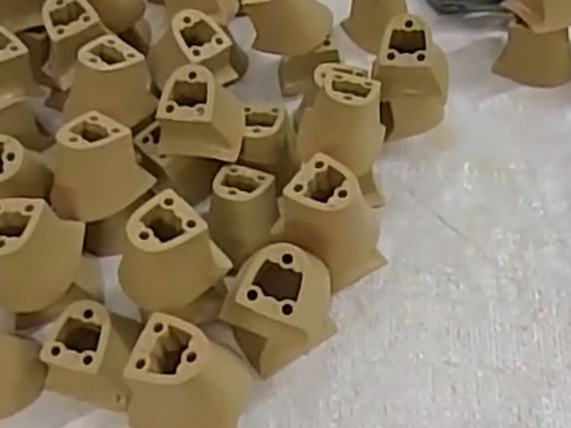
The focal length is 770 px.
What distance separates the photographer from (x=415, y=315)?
1.258 feet

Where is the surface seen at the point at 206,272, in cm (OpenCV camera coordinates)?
(-3.6, 2.6, 35.2)

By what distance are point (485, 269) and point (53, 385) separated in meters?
0.222

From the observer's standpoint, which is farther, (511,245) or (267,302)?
(511,245)

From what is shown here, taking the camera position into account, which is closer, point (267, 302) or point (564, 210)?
point (267, 302)

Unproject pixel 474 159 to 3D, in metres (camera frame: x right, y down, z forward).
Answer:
(0.109, -0.032, 0.438)

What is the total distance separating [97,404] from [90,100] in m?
0.157

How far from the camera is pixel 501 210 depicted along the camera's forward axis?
41.7 centimetres

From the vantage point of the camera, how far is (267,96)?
1.590ft

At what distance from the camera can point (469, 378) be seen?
0.363 meters

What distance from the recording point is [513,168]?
1.419 feet

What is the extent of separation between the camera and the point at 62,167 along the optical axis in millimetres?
377

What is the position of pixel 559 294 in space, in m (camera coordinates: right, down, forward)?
(0.138, 0.040, 0.386)

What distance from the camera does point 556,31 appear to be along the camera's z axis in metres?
0.460

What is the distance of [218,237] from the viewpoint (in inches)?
15.33

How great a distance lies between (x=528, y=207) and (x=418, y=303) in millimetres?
87

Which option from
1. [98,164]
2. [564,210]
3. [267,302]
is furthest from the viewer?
[564,210]

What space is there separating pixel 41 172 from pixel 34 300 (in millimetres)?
71

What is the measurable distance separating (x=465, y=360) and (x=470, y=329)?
0.054 feet

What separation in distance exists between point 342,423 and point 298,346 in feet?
0.137

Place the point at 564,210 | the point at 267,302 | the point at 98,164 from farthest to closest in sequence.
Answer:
the point at 564,210
the point at 98,164
the point at 267,302

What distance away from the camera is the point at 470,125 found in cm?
45.5
